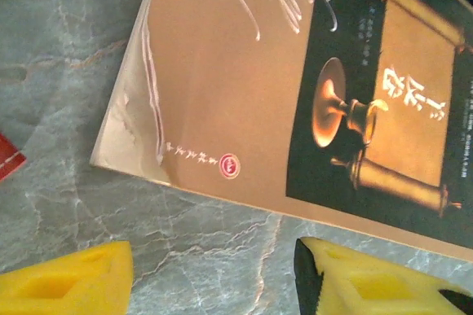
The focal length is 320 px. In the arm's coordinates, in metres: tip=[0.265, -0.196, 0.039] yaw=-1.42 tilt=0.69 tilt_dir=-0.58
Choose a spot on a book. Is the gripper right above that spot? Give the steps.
Book: at (294, 82)
Spot straight below the gripper: (174, 233)
Offset right in the image ≈ 0.041 m
Offset up in the image ≈ 0.056 m
Image right, in the arm's axes = (cos(yaw), sin(yaw)) = (cos(-1.42), sin(-1.42)) = (0.150, -0.989)
Image up, in the arm's axes = (-sin(yaw), cos(yaw)) = (0.989, 0.150)
Move = offset right × image right + offset up × image up = 0.041 × (0.150, -0.989) + 0.056 × (0.989, 0.150) = (0.062, -0.032) m
New position = tip + move = (0.265, -0.196) + (0.062, -0.032) = (0.327, -0.228) m
Length of the move = √(0.062² + (-0.032)²) = 0.070 m
Lined up (within 0.02 m)? 0.070 ≥ 0.02, so no
